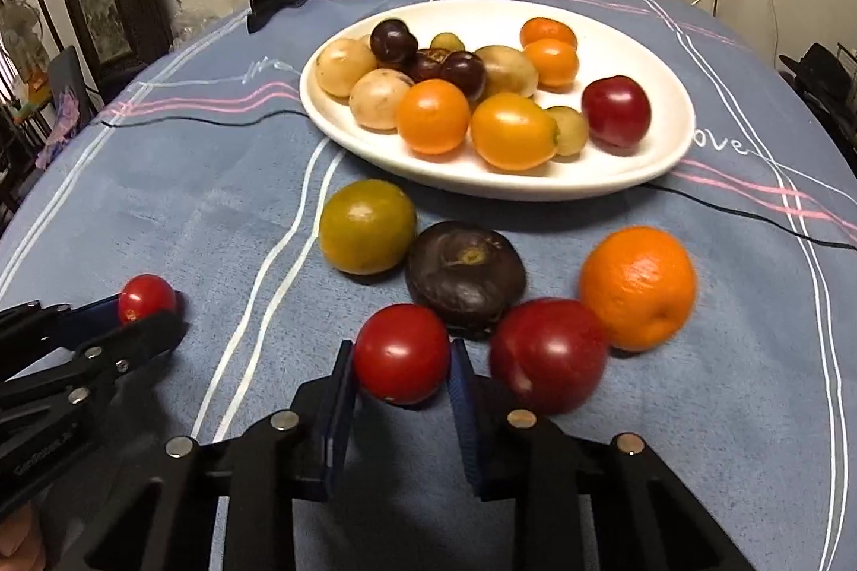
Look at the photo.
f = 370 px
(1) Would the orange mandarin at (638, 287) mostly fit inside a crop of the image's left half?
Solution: no
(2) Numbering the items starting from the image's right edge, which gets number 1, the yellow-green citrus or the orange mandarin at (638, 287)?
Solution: the orange mandarin
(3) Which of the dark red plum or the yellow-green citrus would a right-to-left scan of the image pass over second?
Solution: the yellow-green citrus
